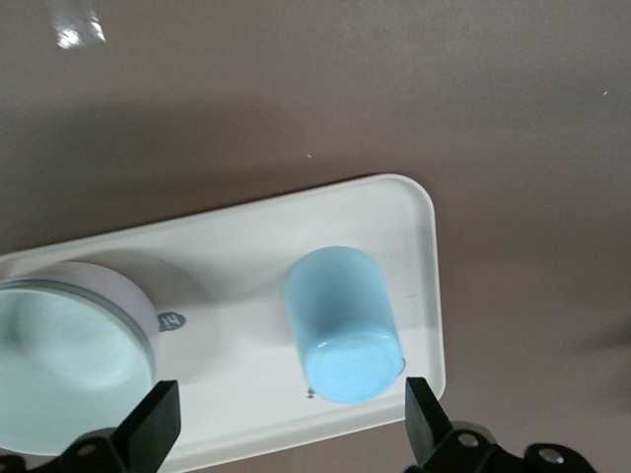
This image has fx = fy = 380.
Estimate the distance from the camera to point (x=72, y=113). Answer: 22.1cm, roughly.
Is it the case that point (x=527, y=201) is closer to the camera than point (x=75, y=197)? Answer: No.
Checking: how far is point (x=493, y=261) from point (x=527, y=201)? Answer: It's about 5.1cm.
How long would a straight line from point (x=72, y=113) to point (x=75, y=197) be? Answer: Best guess: 5.1cm.
How much more depth does point (x=202, y=424) have than point (x=568, y=63)? Answer: 7.7cm.
Say which is more distant from the camera: point (x=493, y=261) or point (x=98, y=49). Answer: Point (x=493, y=261) is deeper.
